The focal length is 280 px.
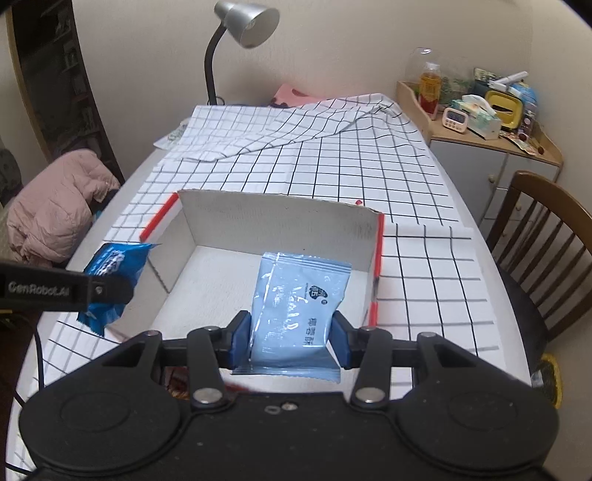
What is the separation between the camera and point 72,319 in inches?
13.57

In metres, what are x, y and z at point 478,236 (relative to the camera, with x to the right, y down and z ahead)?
(0.336, -0.028, 0.411)

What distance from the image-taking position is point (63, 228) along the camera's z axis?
717 millimetres

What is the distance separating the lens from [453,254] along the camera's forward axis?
0.389 meters

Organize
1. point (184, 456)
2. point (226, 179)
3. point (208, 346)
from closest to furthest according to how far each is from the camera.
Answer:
point (184, 456) < point (208, 346) < point (226, 179)

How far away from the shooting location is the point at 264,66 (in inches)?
32.34

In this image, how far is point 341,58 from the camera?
778 mm

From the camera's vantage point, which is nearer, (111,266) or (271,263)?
(271,263)

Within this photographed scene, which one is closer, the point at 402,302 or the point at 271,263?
the point at 271,263

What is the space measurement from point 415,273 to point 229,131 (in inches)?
24.98

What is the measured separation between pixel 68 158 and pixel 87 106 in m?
2.309

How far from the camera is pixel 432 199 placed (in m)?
0.484

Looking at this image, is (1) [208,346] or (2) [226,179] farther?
(2) [226,179]

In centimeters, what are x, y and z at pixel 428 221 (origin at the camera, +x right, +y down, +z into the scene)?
(24.4, -5.5, 44.4)

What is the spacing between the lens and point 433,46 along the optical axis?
2.225ft

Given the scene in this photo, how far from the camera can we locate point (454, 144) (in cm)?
64.1

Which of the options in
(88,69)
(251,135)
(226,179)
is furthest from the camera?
(88,69)

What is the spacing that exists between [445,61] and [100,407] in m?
1.117

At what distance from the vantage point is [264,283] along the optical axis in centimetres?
13.6

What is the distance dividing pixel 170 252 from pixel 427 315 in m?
0.364

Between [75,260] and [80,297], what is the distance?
0.476 m

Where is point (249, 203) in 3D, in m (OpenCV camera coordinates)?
(-0.054, -0.063, 0.350)

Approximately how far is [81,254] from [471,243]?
73.9cm
